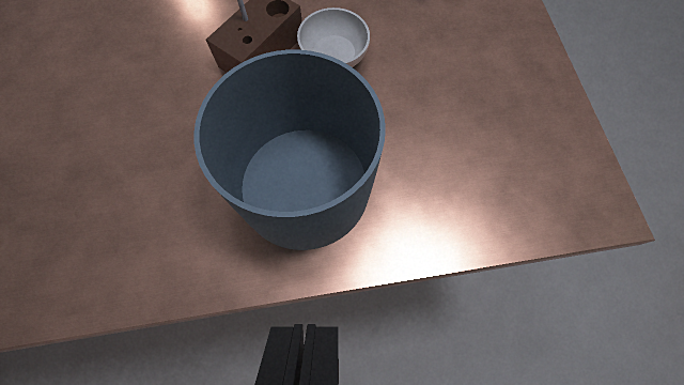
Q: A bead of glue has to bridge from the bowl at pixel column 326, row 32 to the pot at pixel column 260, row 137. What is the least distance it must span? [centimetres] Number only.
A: 7.9
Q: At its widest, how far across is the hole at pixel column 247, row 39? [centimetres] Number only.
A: 1.3
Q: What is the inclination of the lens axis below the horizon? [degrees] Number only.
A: 70
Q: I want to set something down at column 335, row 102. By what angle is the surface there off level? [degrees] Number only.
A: 89
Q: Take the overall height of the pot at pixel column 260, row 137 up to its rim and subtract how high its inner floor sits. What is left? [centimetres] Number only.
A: 14.4
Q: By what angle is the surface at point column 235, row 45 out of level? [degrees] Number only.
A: 0
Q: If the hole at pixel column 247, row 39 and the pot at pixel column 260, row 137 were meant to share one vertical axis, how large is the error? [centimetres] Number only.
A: 20.2
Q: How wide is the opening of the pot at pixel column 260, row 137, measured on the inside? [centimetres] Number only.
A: 16.4
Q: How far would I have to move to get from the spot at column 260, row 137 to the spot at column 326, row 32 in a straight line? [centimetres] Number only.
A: 20.6
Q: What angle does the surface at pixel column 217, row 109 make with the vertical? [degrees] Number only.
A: 0
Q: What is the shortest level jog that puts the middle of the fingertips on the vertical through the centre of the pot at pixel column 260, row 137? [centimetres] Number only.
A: 18.1
